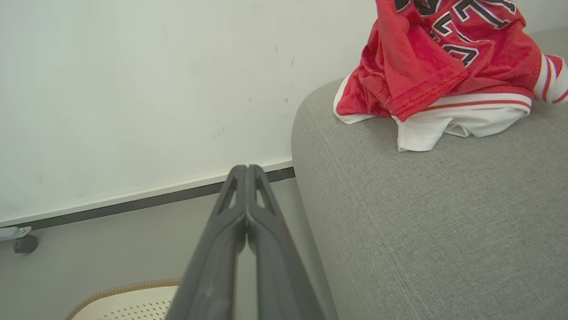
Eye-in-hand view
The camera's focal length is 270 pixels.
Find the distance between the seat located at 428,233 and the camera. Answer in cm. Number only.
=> 24
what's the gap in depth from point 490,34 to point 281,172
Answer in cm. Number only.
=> 51
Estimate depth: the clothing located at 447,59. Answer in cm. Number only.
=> 28
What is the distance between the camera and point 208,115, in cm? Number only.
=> 68
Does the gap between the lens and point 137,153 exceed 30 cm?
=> yep
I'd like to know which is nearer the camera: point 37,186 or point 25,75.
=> point 25,75
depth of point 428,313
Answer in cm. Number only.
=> 21
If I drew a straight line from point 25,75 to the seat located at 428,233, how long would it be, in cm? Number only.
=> 85
